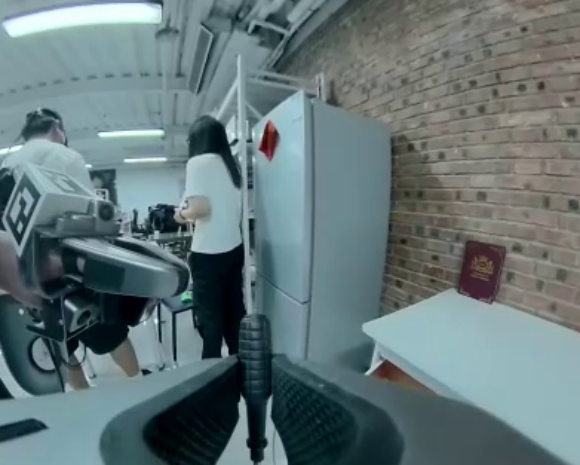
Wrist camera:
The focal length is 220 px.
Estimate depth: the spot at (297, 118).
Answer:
Around 82.1 cm.
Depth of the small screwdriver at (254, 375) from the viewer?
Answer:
Roughly 10.1 cm from the viewpoint.
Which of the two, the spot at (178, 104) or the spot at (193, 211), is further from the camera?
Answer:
The spot at (178, 104) is further away.
